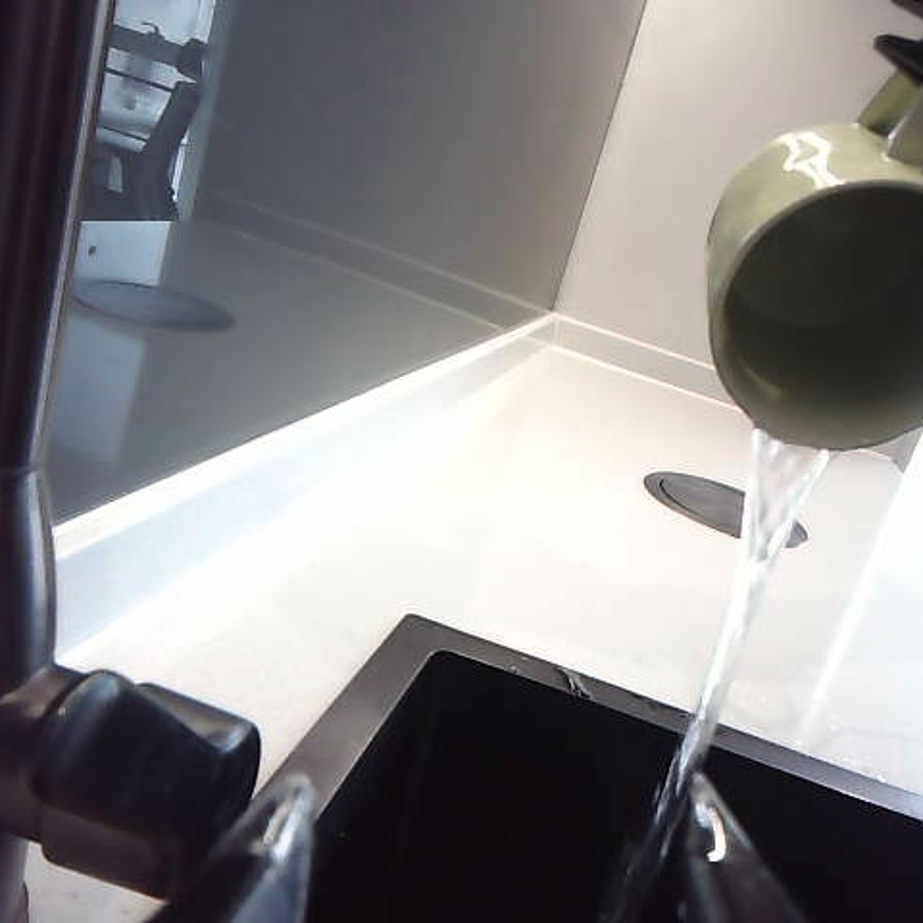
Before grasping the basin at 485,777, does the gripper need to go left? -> yes
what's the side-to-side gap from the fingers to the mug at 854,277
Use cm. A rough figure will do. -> right 10 centimetres
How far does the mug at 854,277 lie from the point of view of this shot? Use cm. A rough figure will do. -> 30 centimetres
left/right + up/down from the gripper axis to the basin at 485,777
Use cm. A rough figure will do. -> left 4 centimetres, down 28 centimetres
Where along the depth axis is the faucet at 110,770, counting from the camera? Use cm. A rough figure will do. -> 16 centimetres
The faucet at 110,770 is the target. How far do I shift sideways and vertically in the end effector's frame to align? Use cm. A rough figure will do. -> left 8 centimetres, down 5 centimetres
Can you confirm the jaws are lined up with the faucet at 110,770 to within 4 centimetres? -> no
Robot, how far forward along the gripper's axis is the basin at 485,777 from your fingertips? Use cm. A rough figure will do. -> 25 centimetres
